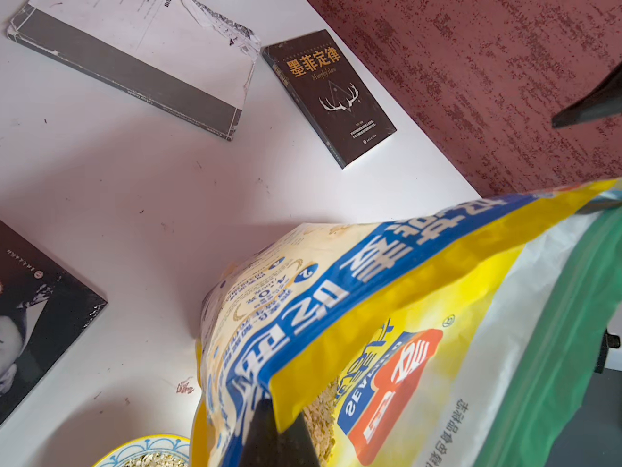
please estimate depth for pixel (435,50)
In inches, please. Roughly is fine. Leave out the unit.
24
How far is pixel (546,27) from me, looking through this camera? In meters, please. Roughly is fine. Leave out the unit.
0.51
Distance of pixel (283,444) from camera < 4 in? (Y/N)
Y
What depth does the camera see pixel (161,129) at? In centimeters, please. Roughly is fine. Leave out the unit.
36
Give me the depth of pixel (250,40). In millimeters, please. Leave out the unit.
453
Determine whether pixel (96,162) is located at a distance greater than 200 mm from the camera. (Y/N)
Y
